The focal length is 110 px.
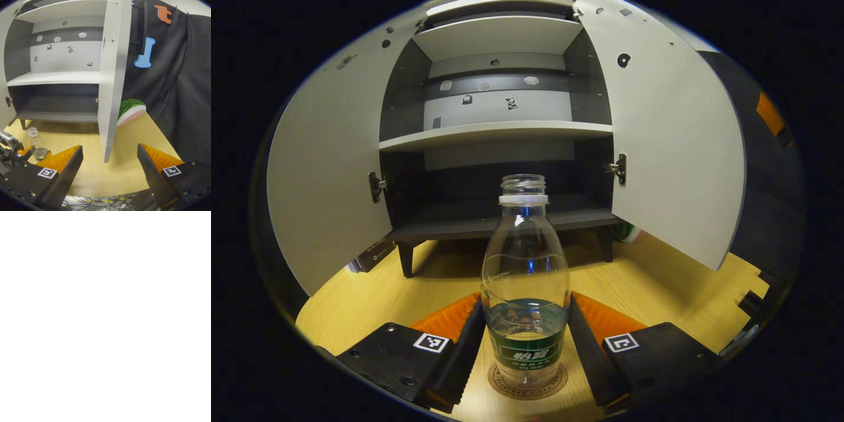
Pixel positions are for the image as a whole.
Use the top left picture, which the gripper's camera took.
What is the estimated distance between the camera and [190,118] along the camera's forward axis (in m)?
0.705

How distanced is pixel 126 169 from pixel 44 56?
88.4 cm

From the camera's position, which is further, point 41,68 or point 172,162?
point 41,68

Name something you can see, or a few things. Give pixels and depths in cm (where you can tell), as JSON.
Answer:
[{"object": "toy watermelon slice", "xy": [131, 110], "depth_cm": 61.9}, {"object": "black cloth wall", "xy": [203, 91]}, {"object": "bottle", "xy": [38, 145]}]

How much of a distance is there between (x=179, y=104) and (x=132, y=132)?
1.798ft

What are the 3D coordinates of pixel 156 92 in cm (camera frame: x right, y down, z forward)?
(44.7, -12.8, 82.7)

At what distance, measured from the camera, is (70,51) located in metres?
0.548

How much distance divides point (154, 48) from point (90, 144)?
2.878 ft

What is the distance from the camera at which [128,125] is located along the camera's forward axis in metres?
0.740

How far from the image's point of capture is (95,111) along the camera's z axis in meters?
0.607

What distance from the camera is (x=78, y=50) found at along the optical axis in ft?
1.808

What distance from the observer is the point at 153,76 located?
74.2 cm

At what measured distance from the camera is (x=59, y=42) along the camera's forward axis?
49.7 centimetres

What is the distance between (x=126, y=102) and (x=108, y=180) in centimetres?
50.3

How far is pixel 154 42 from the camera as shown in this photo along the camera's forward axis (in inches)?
23.19

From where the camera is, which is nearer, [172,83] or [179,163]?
[179,163]

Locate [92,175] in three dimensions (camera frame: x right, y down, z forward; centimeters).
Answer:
(-6.7, 37.5, 39.4)

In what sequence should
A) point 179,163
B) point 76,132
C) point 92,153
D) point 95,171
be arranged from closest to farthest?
point 179,163 < point 95,171 < point 92,153 < point 76,132
